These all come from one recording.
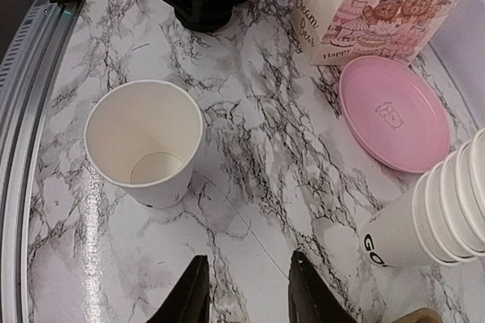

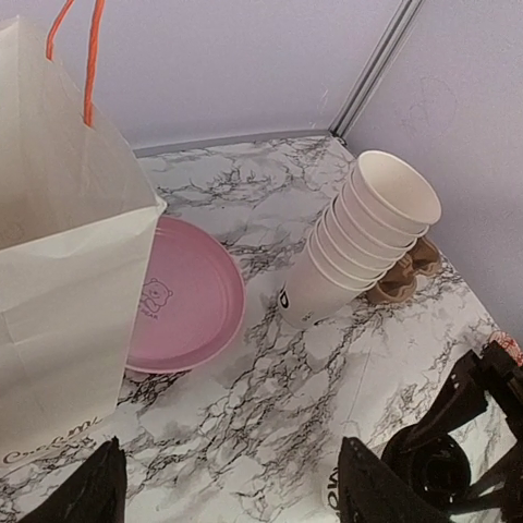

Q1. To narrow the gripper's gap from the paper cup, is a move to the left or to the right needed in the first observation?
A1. left

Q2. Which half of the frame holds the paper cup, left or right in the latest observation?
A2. right

